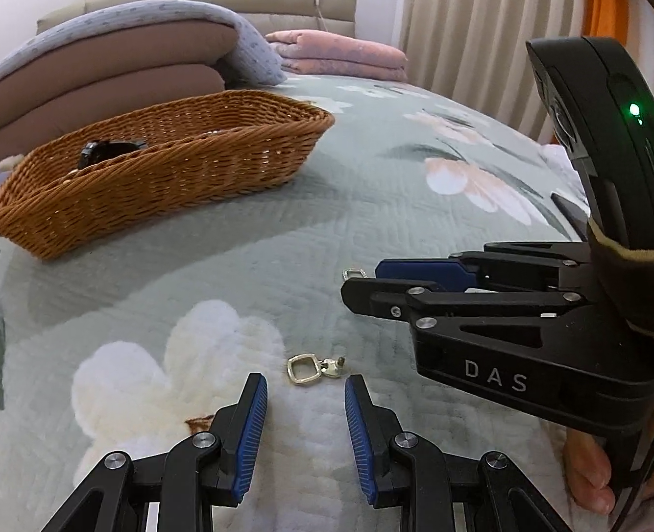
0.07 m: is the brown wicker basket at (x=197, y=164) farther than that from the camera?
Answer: Yes
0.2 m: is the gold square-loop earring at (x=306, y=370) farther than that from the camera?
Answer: No
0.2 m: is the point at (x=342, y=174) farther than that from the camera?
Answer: Yes
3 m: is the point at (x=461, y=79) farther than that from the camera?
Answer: No
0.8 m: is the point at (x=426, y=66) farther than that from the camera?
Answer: Yes
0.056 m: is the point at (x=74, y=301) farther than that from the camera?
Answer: Yes
